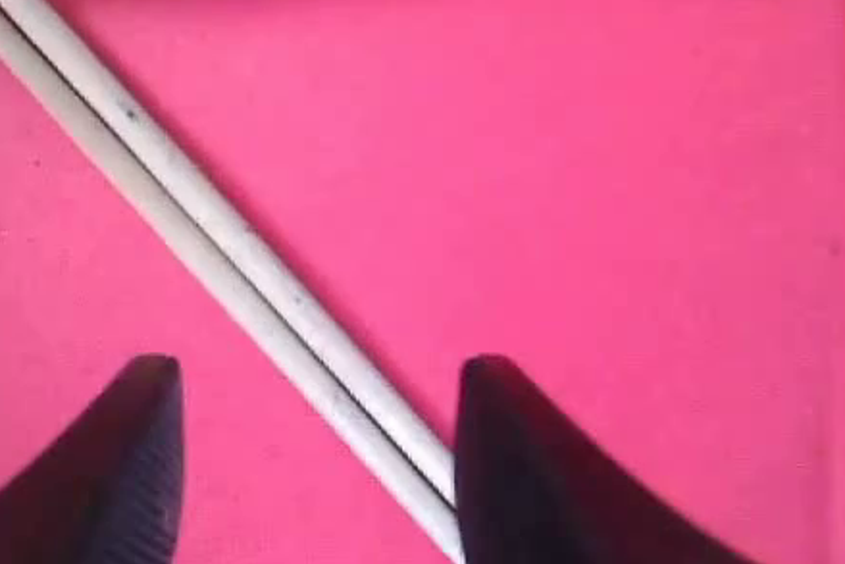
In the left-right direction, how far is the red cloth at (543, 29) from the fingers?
Approximately 4.4 cm to the right.
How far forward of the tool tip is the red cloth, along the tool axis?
8.2 cm along the approach axis.
